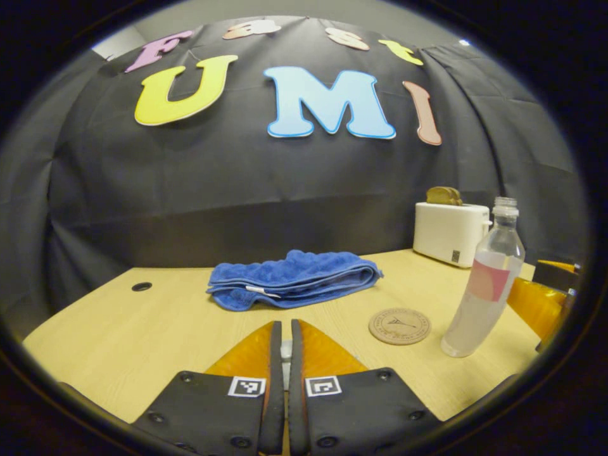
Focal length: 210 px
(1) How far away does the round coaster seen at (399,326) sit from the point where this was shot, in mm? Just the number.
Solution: 233
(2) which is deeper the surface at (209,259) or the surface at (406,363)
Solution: surface at (209,259)
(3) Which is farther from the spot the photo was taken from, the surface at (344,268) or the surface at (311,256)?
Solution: surface at (311,256)
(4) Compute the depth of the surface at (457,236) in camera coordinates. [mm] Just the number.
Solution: 395
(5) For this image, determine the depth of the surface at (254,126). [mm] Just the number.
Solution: 465
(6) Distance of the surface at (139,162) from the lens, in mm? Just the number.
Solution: 414
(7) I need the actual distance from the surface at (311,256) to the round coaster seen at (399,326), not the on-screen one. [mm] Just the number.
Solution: 289
